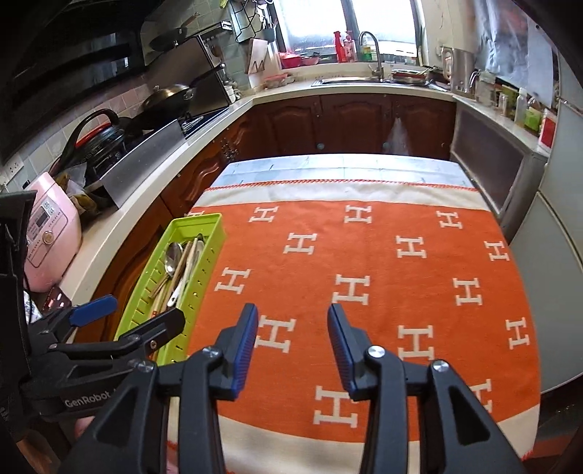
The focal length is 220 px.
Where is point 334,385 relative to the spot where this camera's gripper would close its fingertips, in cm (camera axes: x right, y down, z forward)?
(4.5, 10.9, 7.8)

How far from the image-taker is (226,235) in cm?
39.7

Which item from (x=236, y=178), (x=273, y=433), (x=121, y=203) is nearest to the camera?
(x=273, y=433)

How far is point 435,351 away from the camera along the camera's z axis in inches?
7.98

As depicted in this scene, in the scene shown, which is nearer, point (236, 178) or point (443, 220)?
point (443, 220)

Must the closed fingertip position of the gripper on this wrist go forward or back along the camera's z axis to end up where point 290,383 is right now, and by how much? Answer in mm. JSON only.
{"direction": "forward", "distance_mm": 89}

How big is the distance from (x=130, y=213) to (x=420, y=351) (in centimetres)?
55.8

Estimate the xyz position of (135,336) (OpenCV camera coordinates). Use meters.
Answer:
(-0.085, 0.046, 0.093)

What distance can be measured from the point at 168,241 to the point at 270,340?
0.27 m

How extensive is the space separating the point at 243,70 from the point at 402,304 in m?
1.36

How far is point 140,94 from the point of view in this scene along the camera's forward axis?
2.521ft

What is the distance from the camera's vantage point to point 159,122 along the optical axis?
2.266 ft

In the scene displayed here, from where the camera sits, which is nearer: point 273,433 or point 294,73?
point 273,433

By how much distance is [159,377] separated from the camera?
0.200 feet

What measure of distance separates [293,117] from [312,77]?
562 mm

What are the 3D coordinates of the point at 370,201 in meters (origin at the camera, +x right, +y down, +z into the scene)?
(0.145, -0.094, 0.388)

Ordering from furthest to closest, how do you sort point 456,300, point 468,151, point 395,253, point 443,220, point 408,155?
point 408,155, point 468,151, point 443,220, point 395,253, point 456,300

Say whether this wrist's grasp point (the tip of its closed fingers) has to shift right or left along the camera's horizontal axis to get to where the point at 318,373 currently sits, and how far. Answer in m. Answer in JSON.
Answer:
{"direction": "right", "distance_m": 0.028}

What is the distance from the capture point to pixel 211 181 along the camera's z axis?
28.21 inches

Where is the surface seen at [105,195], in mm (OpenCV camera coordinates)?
(-462, -139, 396)

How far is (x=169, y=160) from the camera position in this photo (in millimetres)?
510

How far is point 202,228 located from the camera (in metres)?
0.39

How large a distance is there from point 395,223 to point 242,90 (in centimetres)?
123.3

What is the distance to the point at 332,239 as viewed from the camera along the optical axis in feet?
1.13

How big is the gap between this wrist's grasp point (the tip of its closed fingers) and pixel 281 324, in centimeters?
15.0

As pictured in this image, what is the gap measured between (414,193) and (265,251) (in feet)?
1.01

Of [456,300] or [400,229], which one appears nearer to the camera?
[456,300]
